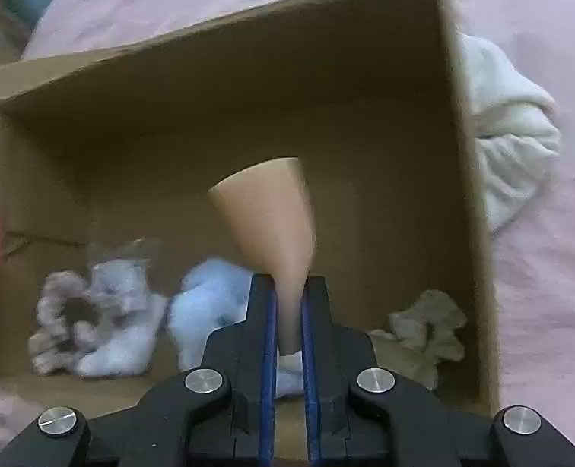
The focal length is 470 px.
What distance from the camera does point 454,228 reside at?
0.804ft

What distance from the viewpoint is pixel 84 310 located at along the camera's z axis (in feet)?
0.972

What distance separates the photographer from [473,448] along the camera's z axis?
0.070 meters

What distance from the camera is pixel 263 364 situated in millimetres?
93

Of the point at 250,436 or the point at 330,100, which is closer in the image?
the point at 250,436

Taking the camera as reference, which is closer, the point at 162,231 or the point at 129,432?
the point at 129,432

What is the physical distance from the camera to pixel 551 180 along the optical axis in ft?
0.825

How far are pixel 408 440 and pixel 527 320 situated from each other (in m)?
0.194

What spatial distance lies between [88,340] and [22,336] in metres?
0.046

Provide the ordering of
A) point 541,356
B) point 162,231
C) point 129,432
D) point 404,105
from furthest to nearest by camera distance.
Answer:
point 162,231, point 404,105, point 541,356, point 129,432

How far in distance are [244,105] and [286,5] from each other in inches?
4.24

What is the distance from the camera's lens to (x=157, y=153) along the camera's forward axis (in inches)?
12.88

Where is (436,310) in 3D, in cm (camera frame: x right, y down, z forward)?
(7.7, 4.1, 23.5)

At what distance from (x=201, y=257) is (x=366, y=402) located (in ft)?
0.772

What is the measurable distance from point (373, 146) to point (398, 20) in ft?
0.300

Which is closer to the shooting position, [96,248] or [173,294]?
[173,294]

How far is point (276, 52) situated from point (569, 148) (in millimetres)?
192

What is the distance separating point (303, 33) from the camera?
200 millimetres

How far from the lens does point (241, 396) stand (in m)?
0.084

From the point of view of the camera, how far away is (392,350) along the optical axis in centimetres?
22.4

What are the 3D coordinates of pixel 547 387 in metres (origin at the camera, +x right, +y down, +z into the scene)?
(0.132, 0.084, 0.206)

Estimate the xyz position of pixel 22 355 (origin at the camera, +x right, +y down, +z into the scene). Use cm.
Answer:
(-17.5, 8.7, 27.0)

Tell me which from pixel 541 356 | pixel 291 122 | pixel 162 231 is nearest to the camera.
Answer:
pixel 541 356
